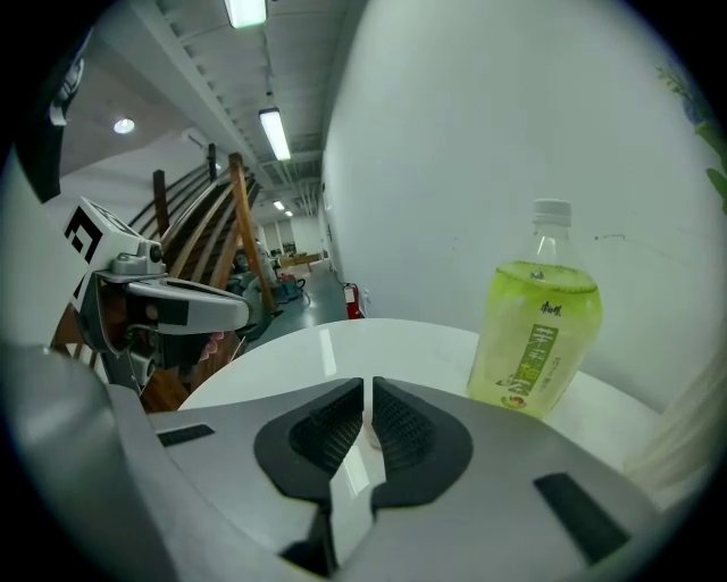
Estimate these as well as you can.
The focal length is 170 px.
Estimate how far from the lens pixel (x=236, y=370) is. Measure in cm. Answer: Looks like 26.5 cm.
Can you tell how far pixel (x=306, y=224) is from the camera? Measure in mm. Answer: Pixel (x=306, y=224) sits about 3940 mm away.
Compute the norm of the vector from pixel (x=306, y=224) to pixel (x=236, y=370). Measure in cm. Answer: 433.0 cm
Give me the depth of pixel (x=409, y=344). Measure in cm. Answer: It's roughly 28.5 cm from the lens.
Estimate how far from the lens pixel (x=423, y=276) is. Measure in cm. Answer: I'd say 59.1 cm.
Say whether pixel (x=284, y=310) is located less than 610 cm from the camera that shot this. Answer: Yep
